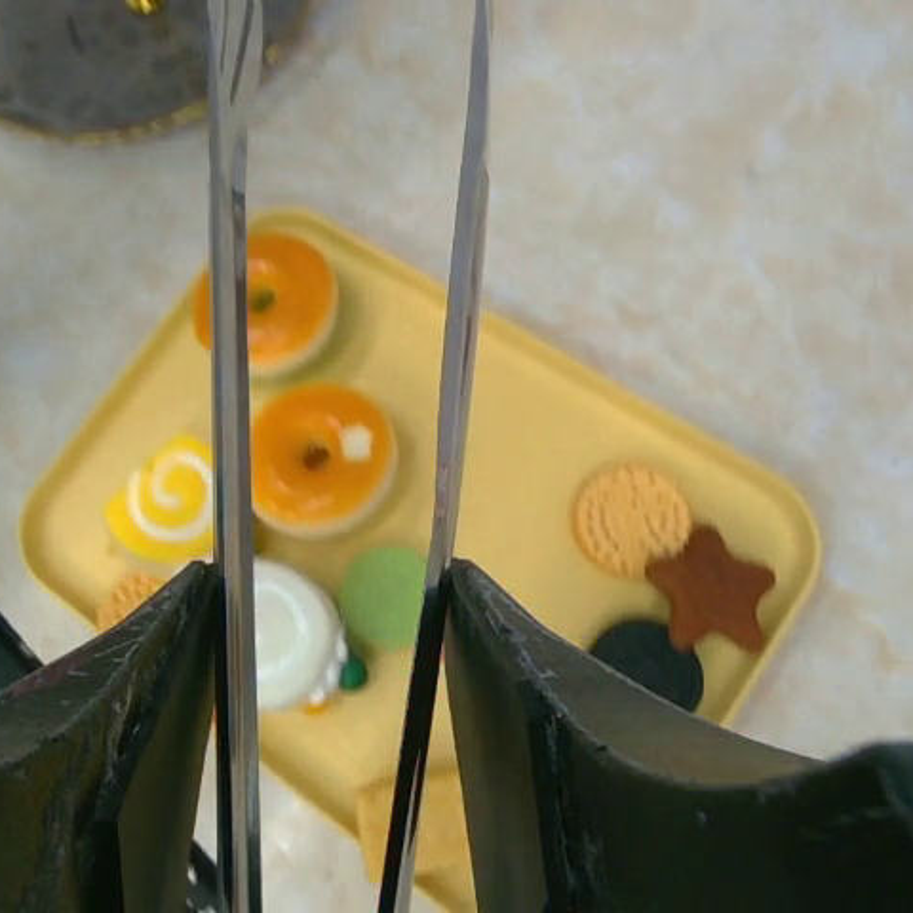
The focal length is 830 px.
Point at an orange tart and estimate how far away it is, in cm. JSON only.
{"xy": [322, 432], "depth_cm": 35.3}
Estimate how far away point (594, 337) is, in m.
0.380
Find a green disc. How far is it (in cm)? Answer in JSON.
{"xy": [379, 594], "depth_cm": 35.2}
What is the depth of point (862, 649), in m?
0.329
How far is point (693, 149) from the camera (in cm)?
39.8
